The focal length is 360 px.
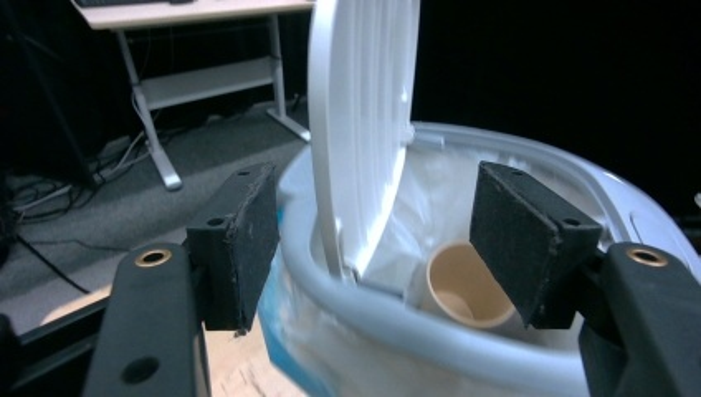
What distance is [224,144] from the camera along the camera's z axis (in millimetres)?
2037

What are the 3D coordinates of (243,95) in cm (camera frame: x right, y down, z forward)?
(-70.6, -68.6, 236.8)

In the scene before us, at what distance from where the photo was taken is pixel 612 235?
192 mm

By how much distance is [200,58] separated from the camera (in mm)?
2054

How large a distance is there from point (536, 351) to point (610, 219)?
0.110m

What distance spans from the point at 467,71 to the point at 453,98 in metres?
0.103

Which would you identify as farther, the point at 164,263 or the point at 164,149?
the point at 164,149

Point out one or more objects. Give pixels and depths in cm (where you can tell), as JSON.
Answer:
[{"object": "clear bag", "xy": [430, 199]}, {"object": "paper cup", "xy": [468, 286], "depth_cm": 33.7}]

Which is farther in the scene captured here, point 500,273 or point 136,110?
point 136,110

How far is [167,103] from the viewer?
1886 mm

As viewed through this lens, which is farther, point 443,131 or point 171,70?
point 171,70

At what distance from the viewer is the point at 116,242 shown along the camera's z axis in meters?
1.395

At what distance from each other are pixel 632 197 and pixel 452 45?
1.092 m

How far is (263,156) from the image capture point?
6.395ft

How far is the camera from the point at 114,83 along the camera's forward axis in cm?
180.5

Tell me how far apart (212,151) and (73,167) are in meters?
0.678

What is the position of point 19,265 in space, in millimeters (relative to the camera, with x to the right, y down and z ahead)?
(-1194, 240, 1283)

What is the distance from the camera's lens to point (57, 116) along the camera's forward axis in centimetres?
123.9
